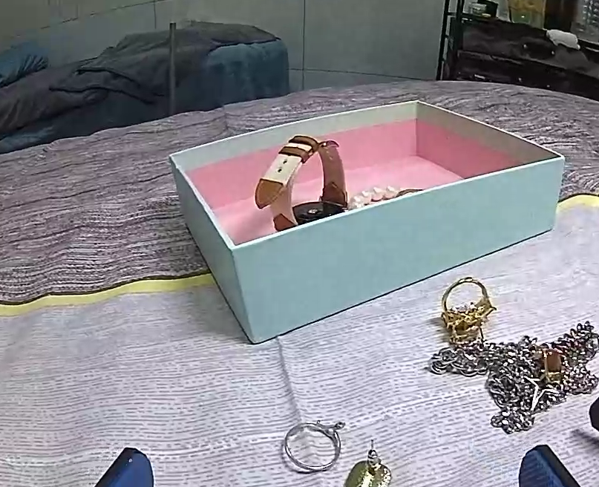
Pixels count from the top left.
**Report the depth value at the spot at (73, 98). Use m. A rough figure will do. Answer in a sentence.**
From the viewpoint of this photo, the spot at (73, 98) is 0.95 meters away.

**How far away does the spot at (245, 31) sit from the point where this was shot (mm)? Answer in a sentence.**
From the viewpoint of this photo, the spot at (245, 31) is 1217 millimeters away.

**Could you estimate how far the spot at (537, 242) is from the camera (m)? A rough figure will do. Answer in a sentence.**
The spot at (537, 242) is at a depth of 0.24 meters.

